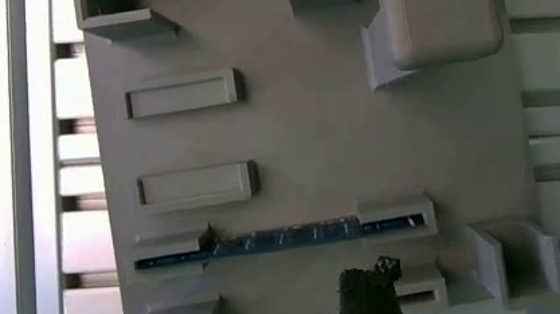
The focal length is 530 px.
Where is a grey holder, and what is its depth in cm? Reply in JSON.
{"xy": [516, 254], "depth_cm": 25.4}
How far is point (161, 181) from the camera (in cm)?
25.8
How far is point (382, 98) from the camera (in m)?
0.272
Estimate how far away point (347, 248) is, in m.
0.269
